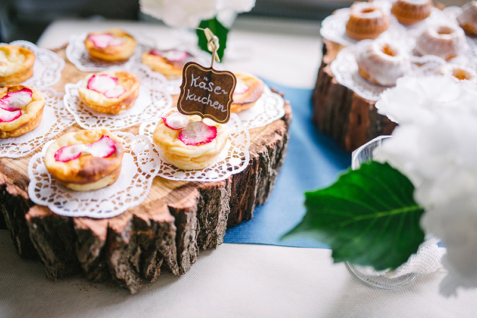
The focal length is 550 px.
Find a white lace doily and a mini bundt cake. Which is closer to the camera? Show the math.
White lace doily: pixel (103, 197), depth ≈ 46.0 cm
Mini bundt cake: pixel (382, 62), depth ≈ 60.2 cm
Compare the depths: 46.0 < 60.2
Answer: white lace doily
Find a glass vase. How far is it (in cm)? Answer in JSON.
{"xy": [366, 270], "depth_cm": 51.5}
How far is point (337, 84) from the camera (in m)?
0.635
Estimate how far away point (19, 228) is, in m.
0.484
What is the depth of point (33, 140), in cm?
50.7
